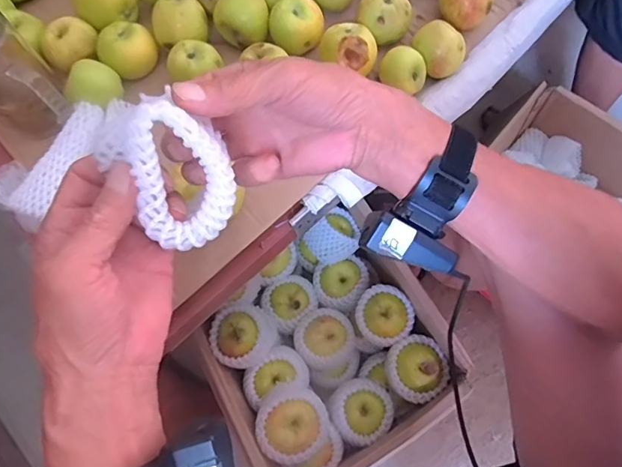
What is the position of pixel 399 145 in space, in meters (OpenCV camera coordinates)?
(0.060, -0.059, 0.298)

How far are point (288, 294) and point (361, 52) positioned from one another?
347mm

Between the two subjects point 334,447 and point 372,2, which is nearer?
point 372,2

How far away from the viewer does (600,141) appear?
676mm

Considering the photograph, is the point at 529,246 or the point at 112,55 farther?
the point at 112,55

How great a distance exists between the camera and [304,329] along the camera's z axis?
0.633m

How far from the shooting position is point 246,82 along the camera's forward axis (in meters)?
0.264

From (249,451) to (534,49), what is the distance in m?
0.955

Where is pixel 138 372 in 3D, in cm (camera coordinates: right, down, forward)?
(-9.8, 7.9, 27.9)

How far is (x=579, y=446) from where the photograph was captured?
1.245 feet

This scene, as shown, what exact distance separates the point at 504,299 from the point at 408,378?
0.241 metres

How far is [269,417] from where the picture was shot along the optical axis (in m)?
0.545

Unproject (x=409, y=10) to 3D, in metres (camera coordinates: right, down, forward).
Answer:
(0.110, -0.249, 0.483)

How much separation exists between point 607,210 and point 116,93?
46.2cm

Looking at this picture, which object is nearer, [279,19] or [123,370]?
[123,370]

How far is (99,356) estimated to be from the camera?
0.257 metres

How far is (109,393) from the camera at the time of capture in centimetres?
26.6

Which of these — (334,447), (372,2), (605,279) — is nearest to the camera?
(605,279)

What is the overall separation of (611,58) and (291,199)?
0.556m

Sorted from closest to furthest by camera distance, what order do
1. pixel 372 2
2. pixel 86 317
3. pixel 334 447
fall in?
pixel 86 317 < pixel 372 2 < pixel 334 447

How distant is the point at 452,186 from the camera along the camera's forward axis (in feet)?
0.964

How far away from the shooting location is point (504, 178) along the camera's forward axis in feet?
0.978

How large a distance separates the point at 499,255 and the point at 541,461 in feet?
0.798
